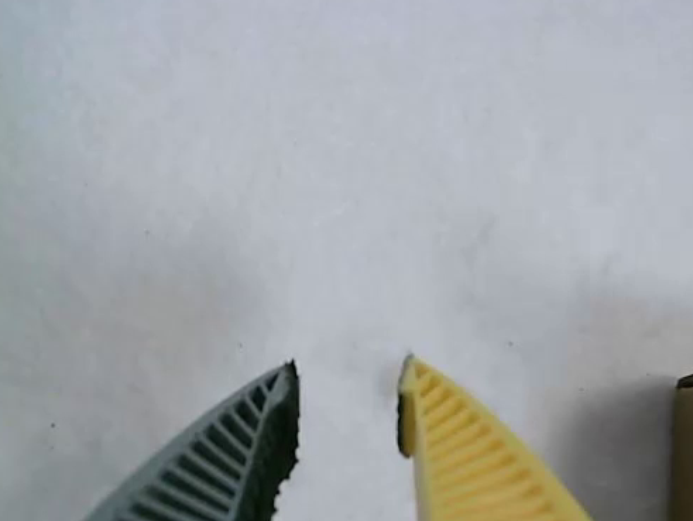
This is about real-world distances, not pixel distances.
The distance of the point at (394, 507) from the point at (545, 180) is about 5 inches.
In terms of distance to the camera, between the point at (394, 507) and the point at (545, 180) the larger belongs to the point at (545, 180).
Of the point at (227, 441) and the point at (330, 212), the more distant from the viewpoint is the point at (330, 212).
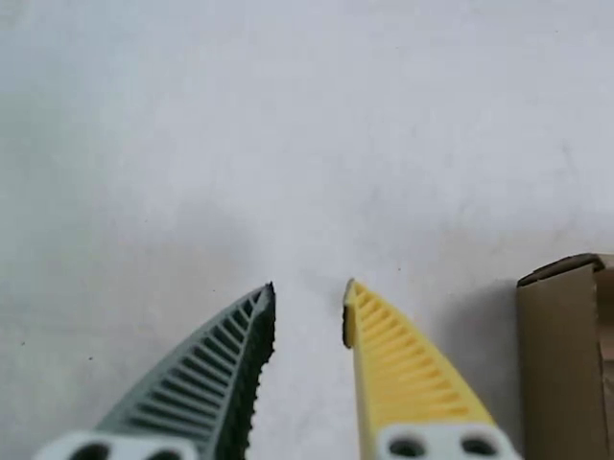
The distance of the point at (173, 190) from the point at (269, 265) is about 2 inches.
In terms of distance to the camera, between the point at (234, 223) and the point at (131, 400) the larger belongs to the point at (234, 223).
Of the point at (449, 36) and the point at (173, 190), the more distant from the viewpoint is the point at (449, 36).
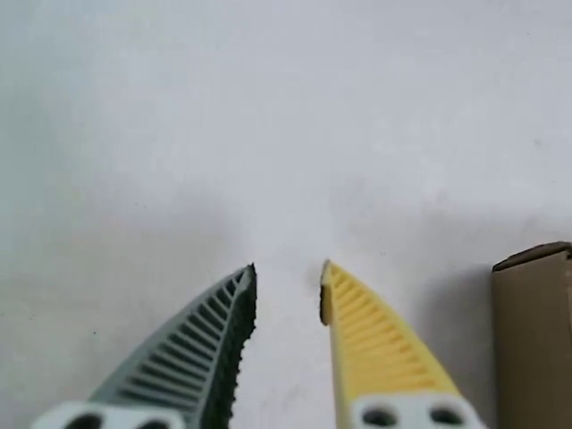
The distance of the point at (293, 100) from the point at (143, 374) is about 7 inches.
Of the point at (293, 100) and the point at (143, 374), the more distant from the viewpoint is the point at (293, 100).
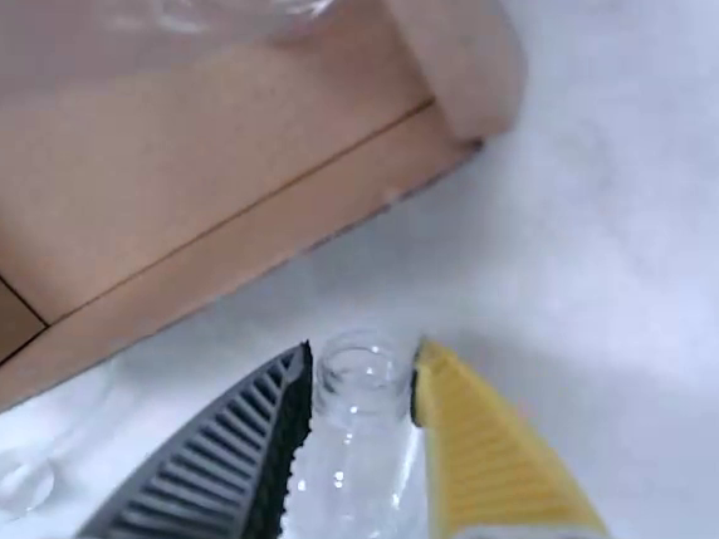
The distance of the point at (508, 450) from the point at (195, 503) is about 2 inches.
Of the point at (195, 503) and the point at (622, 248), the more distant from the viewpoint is the point at (622, 248).
